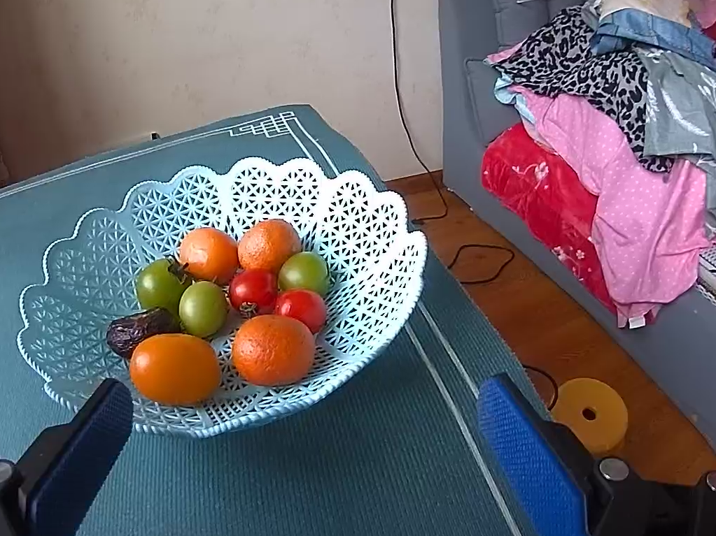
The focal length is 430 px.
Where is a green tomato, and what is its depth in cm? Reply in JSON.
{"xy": [303, 270], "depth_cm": 24.5}
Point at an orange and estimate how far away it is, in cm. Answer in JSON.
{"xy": [272, 349], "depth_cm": 18.9}
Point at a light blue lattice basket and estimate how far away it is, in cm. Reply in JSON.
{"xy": [342, 220], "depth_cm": 27.6}
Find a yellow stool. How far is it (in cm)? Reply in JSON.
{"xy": [587, 406], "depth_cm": 76.2}
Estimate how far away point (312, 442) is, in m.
0.186
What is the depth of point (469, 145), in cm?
153.6
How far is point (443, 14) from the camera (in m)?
1.405
